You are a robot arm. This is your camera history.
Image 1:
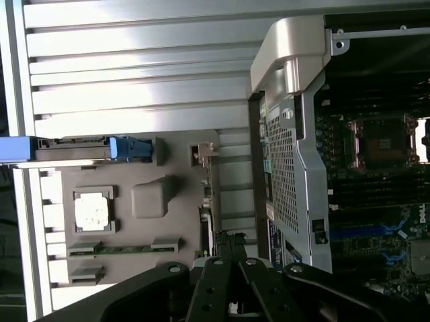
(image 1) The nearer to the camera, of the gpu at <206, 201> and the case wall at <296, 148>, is the case wall.
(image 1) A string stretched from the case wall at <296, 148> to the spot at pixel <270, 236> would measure 7.0 in.
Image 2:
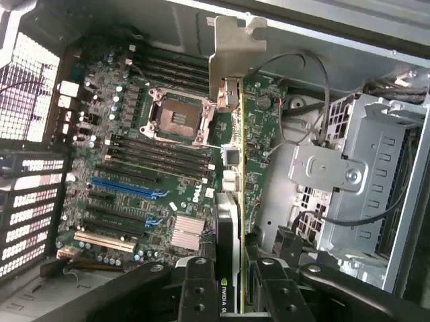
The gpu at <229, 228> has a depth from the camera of 5.2 in.
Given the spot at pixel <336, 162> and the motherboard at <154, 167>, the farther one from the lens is the motherboard at <154, 167>.
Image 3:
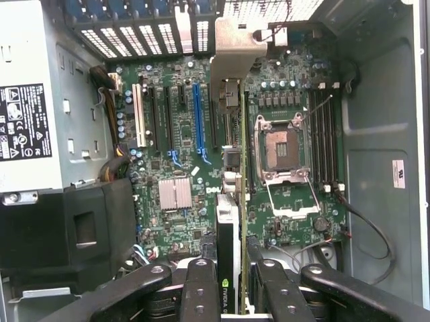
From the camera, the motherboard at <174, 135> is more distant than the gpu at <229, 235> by 9.8 in.
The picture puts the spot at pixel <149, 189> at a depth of 15.0 in.
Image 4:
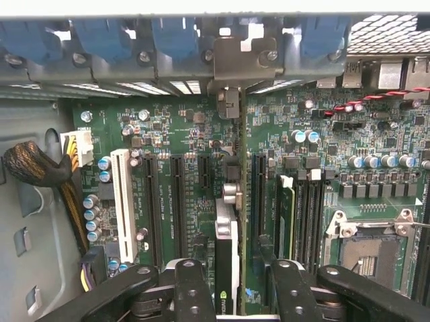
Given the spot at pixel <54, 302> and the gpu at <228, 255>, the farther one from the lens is the spot at pixel <54, 302>.
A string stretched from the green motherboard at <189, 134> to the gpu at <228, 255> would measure 3.8 in.
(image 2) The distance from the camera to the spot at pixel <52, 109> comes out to 13.8 in.
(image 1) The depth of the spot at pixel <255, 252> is 14.7 in.
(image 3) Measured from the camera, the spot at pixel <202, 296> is 3.2 in away.
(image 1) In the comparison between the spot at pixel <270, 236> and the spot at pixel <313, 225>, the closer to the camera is the spot at pixel <313, 225>.
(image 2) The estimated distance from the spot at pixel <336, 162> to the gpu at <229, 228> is 8.9 in.
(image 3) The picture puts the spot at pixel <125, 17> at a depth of 10.3 in.
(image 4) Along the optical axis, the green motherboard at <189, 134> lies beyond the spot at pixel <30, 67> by 4.5 in.
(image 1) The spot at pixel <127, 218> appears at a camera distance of 14.5 in.
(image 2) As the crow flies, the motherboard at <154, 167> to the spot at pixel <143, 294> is 11.9 in.
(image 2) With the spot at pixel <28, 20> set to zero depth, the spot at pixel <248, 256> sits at -5.3 in.
